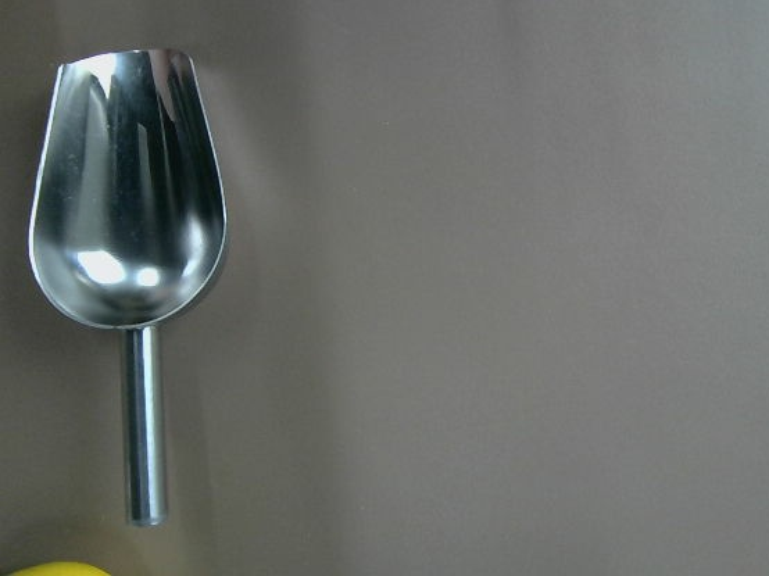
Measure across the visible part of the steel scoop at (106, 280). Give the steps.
Physical size ~ 8.1 cm
Opposite edges: (32, 270), (200, 294)
Size in the image = sqrt((200 - 32)**2 + (294 - 270)**2) = 170 px
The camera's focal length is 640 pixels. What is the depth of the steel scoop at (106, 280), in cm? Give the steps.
Distance from the camera = focal length * physical size / size in the image = 640 * 8.1 / 170 = 30.5 cm
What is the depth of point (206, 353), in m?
0.355
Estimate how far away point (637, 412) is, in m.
0.356
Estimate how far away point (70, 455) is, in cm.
35.9
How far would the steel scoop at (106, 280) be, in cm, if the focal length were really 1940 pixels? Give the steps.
Distance from the camera = focal length * physical size / size in the image = 1940 * 8.1 / 170 = 92.4 cm
